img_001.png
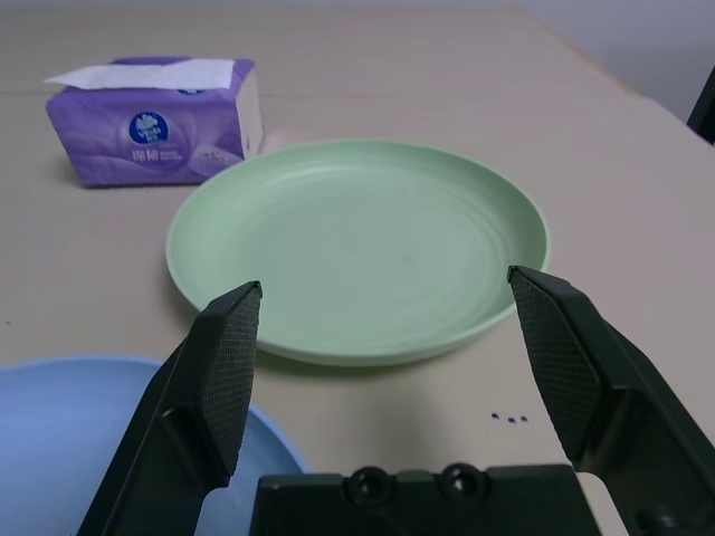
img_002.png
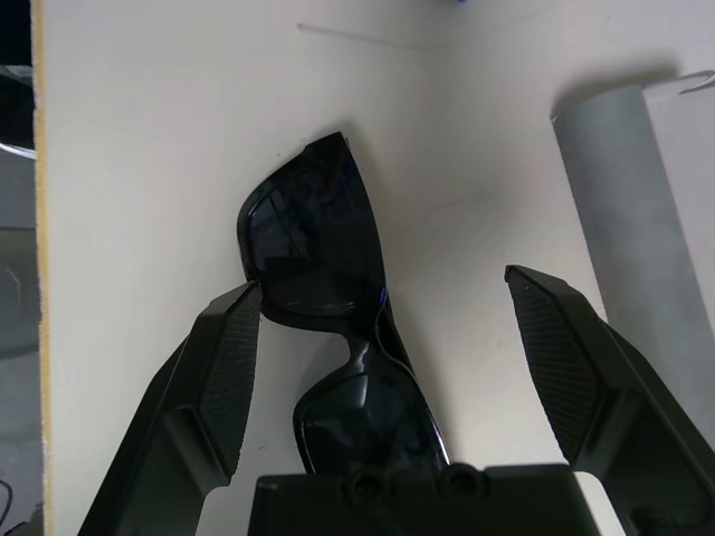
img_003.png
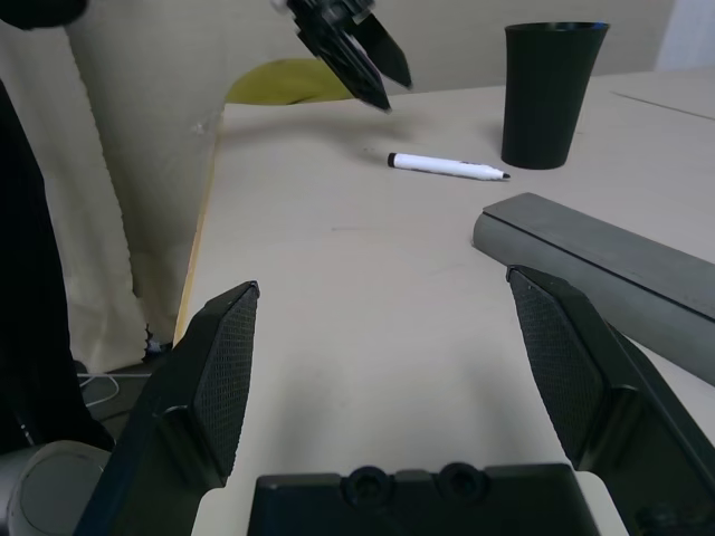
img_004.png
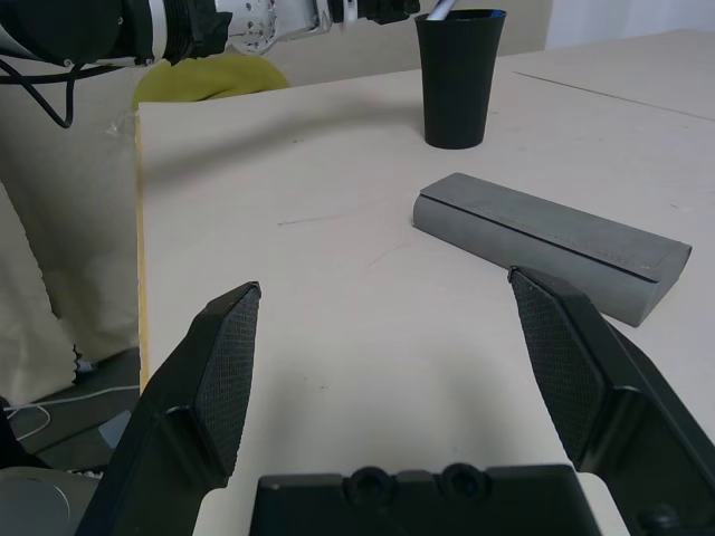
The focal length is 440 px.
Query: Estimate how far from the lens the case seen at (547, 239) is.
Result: 25.3 centimeters.
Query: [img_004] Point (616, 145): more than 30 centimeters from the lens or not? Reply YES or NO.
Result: YES.
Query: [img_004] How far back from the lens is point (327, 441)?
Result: 17.5 centimeters.
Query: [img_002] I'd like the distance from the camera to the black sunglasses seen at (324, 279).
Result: 16.7 centimeters.
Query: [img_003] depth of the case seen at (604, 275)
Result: 22.8 centimeters.
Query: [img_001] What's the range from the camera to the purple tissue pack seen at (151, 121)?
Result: 28.9 centimeters.
